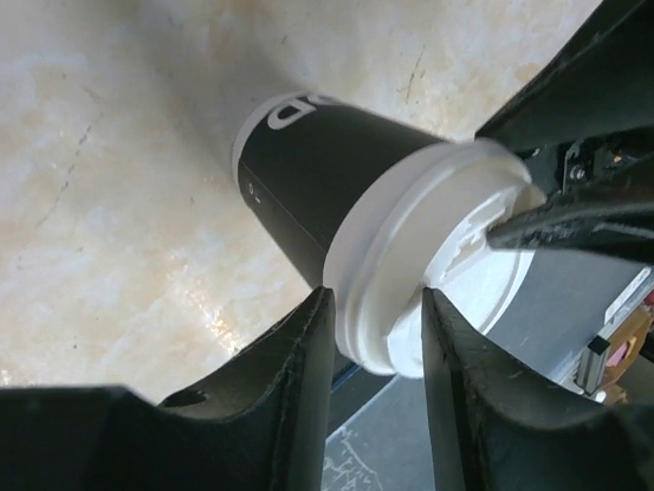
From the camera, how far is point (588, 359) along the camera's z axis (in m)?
0.807

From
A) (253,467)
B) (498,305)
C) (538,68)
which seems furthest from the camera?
(538,68)

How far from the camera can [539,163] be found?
0.398 metres

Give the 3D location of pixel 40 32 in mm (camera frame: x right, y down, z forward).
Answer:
(-90, -68, 169)

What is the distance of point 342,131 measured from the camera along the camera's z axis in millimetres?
185

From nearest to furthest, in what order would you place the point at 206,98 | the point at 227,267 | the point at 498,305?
1. the point at 498,305
2. the point at 206,98
3. the point at 227,267

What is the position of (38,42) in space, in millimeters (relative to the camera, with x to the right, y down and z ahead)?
(-92, -65, 171)

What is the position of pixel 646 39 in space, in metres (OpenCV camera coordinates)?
(0.089, -0.057, 0.132)

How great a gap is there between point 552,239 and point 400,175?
0.053 metres

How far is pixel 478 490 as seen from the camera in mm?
64

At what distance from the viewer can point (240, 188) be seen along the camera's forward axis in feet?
0.750

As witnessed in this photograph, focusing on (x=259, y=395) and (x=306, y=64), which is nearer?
(x=259, y=395)

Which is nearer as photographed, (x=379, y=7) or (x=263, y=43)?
(x=263, y=43)

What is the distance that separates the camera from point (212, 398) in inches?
2.93

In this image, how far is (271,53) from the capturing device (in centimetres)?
21.9

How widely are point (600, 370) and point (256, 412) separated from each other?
911mm

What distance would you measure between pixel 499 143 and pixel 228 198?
12.9 centimetres

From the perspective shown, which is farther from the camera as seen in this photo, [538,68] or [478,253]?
[538,68]

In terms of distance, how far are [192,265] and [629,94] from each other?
199 millimetres

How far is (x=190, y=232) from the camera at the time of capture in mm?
243

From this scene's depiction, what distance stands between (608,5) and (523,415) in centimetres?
12.9

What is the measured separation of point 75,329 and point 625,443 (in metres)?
0.242

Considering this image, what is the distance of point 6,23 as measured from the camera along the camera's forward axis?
0.535 ft
